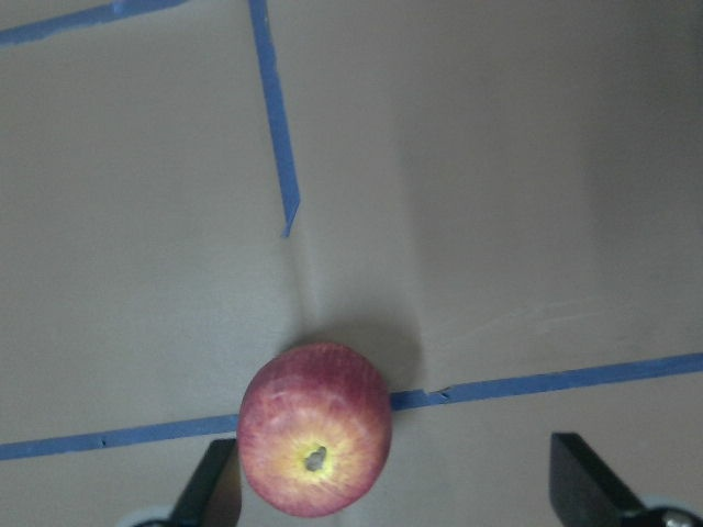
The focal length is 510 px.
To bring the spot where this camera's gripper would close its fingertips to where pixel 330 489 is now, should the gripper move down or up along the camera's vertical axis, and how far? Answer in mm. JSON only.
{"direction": "down", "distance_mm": 44}

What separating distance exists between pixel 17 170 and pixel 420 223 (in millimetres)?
232

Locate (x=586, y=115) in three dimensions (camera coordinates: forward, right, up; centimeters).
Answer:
(25.8, 11.7, 7.5)

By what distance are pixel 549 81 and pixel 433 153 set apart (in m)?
0.068

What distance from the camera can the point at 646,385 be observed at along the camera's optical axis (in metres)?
0.267

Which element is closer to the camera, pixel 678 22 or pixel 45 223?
pixel 678 22

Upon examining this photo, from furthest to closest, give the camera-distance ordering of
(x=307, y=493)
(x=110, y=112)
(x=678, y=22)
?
(x=110, y=112) → (x=678, y=22) → (x=307, y=493)

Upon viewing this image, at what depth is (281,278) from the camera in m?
0.282

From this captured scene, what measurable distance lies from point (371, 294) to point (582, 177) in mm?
125

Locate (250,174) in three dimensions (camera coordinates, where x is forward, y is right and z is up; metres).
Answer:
(0.278, -0.056, 0.049)

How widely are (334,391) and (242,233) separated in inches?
4.10

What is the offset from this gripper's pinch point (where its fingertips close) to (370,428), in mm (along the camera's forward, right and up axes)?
(72, -4, -17)

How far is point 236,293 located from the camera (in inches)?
11.25

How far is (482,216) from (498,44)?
8.8 centimetres

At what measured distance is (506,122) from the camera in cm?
26.2

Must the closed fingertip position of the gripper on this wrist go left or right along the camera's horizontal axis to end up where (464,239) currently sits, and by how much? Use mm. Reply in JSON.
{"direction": "right", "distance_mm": 47}

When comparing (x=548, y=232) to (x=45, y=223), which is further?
(x=45, y=223)

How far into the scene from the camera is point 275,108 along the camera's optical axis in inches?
10.78

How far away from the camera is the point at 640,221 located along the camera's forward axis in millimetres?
260

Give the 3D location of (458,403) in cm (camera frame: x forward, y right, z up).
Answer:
(27.9, 5.7, -7.6)

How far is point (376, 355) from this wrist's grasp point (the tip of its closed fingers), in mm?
121

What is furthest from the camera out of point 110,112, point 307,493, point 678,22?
point 110,112

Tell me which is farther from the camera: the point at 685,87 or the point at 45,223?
the point at 45,223

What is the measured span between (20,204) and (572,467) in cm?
31.0

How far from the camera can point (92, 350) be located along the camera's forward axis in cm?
29.8

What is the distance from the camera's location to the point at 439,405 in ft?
0.918

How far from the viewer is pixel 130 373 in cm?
29.7
